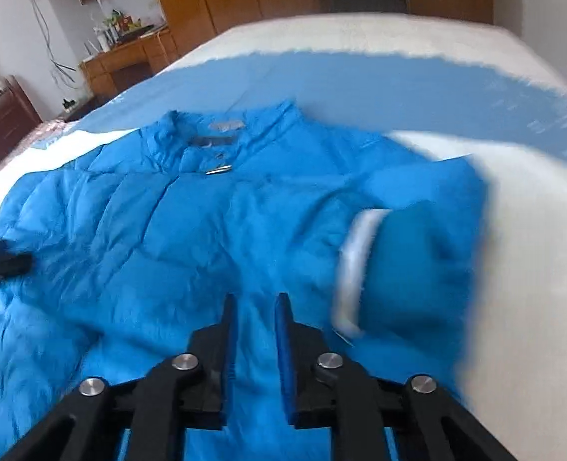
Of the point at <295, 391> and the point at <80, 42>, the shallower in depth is the point at <295, 391>.
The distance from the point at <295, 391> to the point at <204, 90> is 0.51 m.
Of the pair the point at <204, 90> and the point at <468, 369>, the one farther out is the point at <204, 90>.
